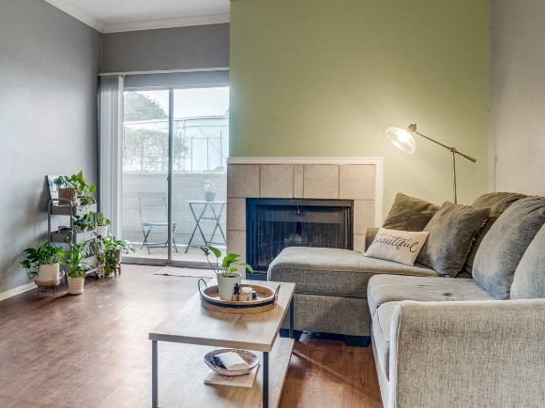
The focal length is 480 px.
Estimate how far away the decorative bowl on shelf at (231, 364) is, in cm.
228.1
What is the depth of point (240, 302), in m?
2.227
